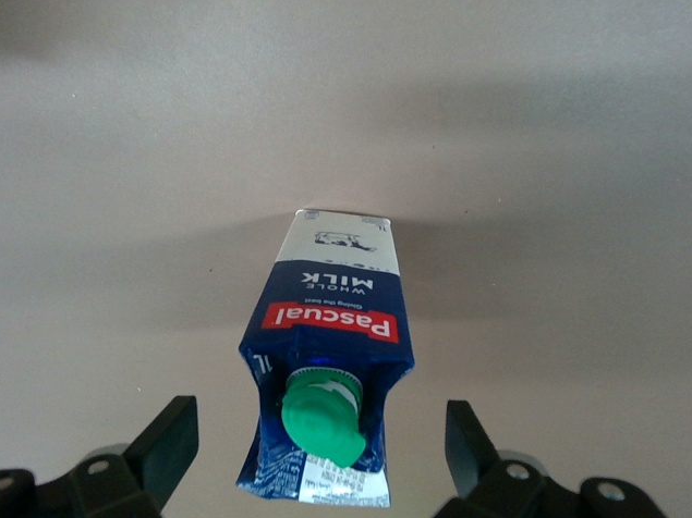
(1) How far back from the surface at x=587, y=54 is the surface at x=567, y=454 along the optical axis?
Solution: Approximately 14.6 cm.
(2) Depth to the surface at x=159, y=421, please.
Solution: Approximately 12.9 cm.
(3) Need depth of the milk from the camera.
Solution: Approximately 18.7 cm.
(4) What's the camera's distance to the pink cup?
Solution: No pink cup in view.
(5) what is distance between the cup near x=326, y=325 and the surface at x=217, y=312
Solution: Not found.
